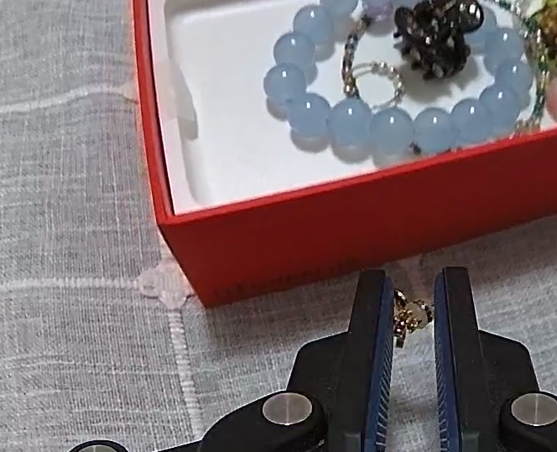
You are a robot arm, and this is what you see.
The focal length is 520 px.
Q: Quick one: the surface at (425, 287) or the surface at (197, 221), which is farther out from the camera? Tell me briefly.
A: The more distant is the surface at (425, 287).
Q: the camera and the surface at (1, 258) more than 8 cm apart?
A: Yes
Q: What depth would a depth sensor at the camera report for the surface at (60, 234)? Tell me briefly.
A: Its depth is about 18.9 cm.
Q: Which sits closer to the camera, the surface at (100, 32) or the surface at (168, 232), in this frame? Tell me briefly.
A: The surface at (168, 232) is nearer.
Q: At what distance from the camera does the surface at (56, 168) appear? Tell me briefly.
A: 19.9 cm or so.
